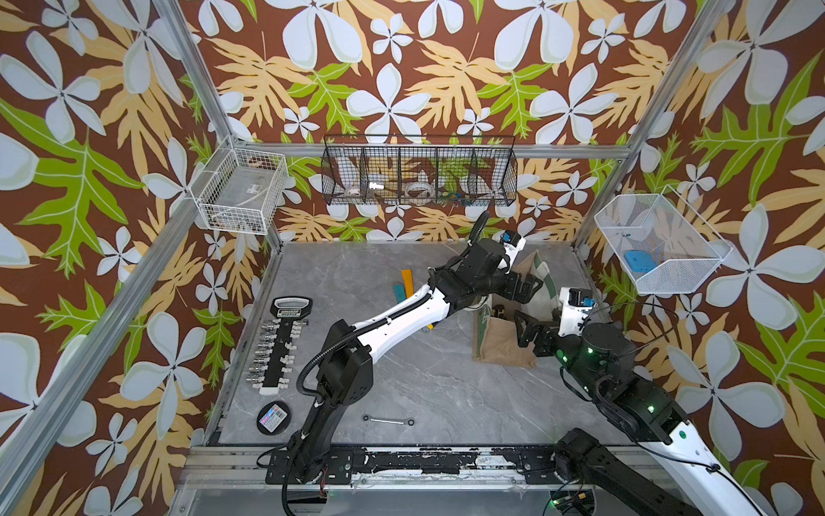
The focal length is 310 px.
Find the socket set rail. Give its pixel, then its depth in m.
(267, 373), 0.896 m
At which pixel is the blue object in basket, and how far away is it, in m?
(639, 261), 0.818 m
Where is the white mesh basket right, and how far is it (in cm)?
(663, 245), 83.3 cm
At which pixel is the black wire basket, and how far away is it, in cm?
(444, 169), 97.9 cm
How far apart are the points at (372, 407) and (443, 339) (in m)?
0.288
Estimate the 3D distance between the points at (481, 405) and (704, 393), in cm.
50.1
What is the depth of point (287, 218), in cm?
116.5
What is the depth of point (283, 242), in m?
1.254
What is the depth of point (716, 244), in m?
0.683
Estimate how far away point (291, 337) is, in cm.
96.2
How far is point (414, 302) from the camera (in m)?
0.559
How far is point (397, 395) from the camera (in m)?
0.868
